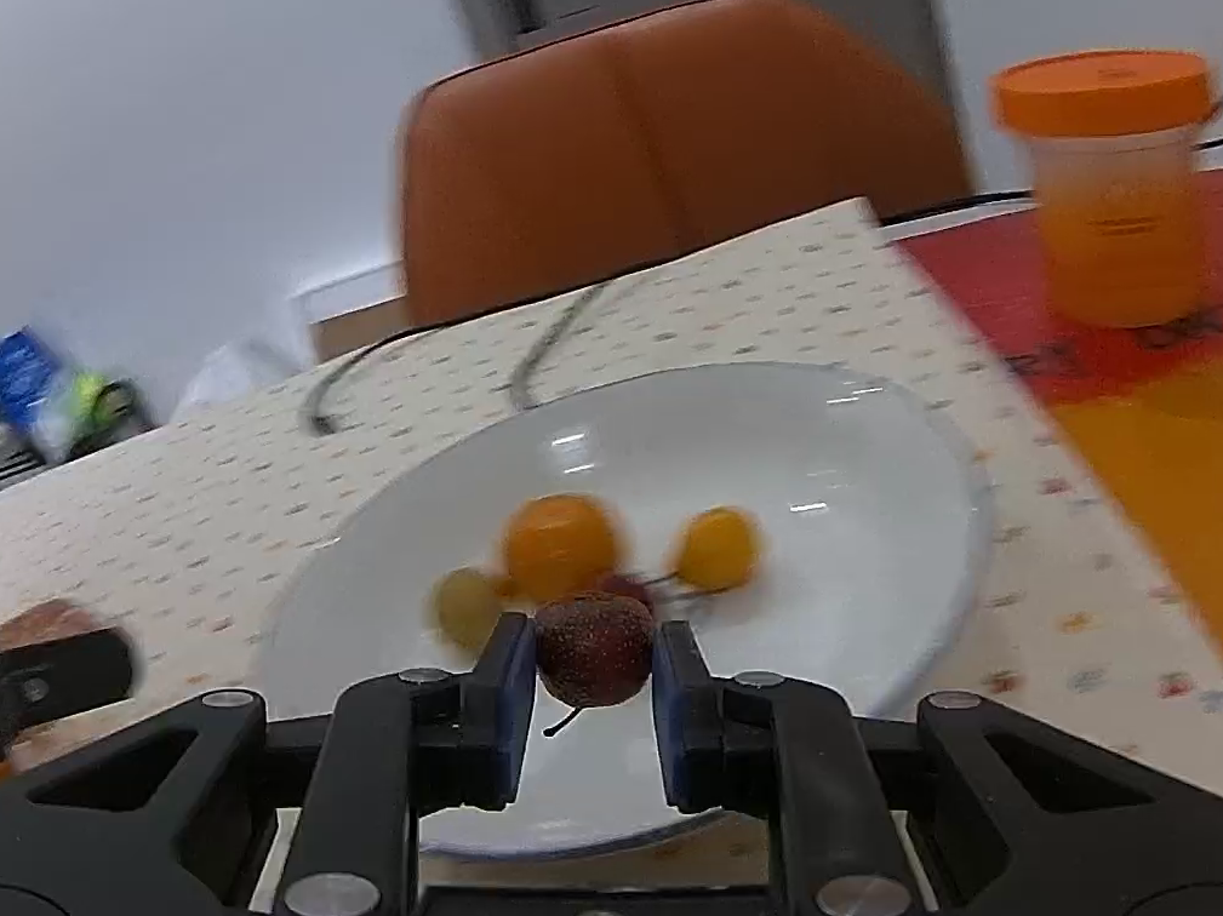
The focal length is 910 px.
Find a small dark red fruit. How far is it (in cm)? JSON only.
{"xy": [594, 648], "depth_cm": 12.6}
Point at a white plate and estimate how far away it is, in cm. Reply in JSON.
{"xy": [879, 458], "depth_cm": 26.1}
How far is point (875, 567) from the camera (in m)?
0.239
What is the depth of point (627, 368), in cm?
43.8
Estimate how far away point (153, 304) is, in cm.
183.0
